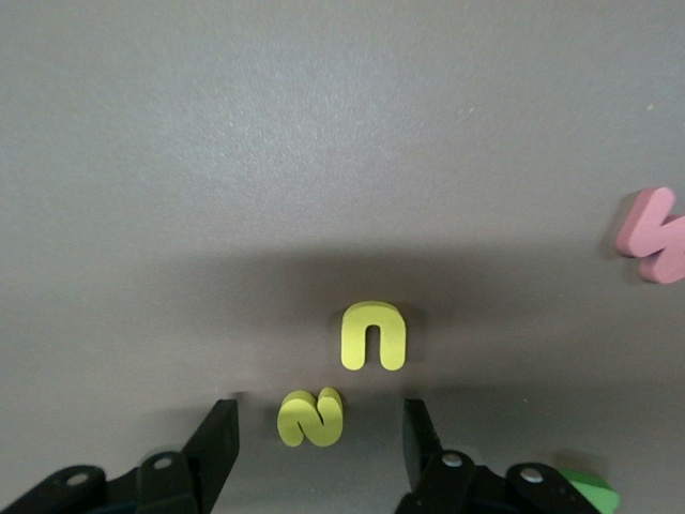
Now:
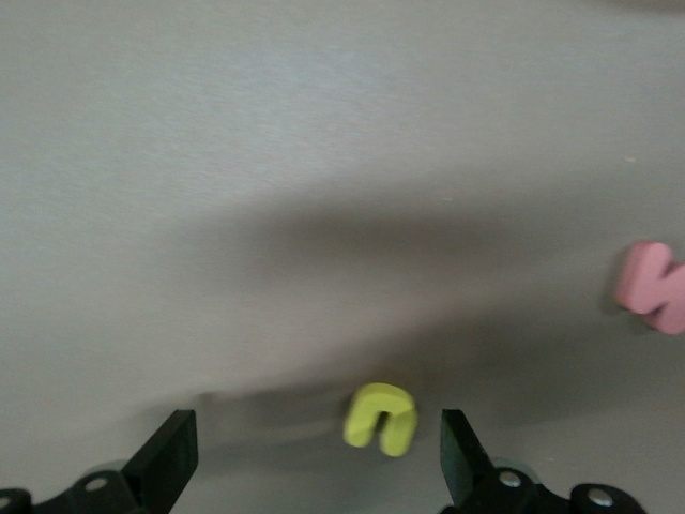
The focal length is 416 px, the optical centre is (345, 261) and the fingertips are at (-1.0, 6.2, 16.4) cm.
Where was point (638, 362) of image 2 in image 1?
[628, 312]
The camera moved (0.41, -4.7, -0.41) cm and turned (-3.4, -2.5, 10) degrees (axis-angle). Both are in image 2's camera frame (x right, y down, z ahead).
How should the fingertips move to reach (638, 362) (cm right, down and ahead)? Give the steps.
Same point in image 1: (628, 312)
Lens distortion: small
Corrected for the turn = (628, 312) rotated by (3.4, 2.5, -10) degrees = (657, 236)
Disparity in y = 236 - 362 = -126 px
Pixels from centre = 236 - 261 = -25 px
Depth = (focal length * move down - pixels from centre * move ahead) / disparity = (416 * (-4.7) - (-25) * (-0.41)) / (-126) = (-1955.2 - 10.25) / (-126) = -1965.45 / (-126) = 15.6 cm
Right of the camera = (x - centre x) * depth / focal length = (638 - 345) * 15.6 / 416 = 11.0 cm
Down from the camera = (y - centre y) * depth / focal length = (362 - 261) * 15.6 / 416 = 3.8 cm
Offset = (right, down, depth) - fingertips = (11.0, 3.8, 15.6) - (-1.0, 6.2, 16.4) = (12.0, -2.4, -0.8) cm
Between the fingers? no
